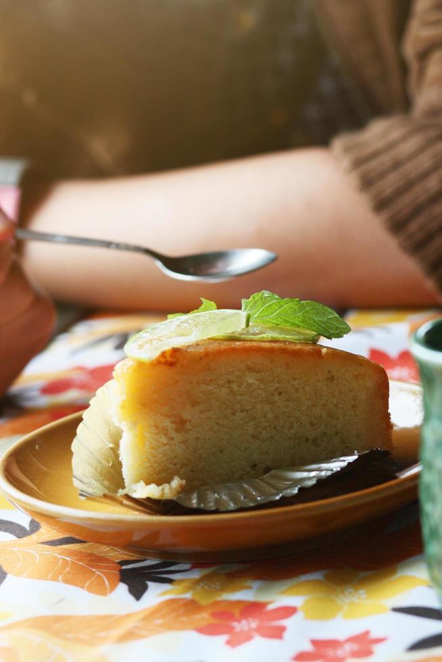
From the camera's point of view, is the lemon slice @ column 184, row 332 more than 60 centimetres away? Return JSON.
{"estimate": false}
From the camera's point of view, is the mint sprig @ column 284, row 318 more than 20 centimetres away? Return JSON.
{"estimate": true}
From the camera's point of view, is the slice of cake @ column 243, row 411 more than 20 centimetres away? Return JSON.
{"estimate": true}
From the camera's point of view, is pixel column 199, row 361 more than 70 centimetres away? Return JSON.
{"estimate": false}
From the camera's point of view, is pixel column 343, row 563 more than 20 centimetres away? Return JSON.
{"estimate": true}
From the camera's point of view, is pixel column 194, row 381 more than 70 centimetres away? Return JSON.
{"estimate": false}
